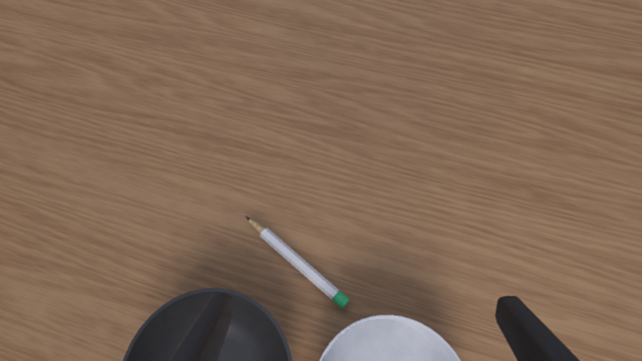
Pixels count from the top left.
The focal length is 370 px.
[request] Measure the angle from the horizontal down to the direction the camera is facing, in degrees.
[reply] around 70 deg
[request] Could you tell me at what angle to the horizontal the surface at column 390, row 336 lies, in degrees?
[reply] around 0 deg
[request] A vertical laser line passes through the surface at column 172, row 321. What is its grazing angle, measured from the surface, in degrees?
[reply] around 29 deg
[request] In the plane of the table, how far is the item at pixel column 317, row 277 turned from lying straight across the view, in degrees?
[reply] around 40 deg
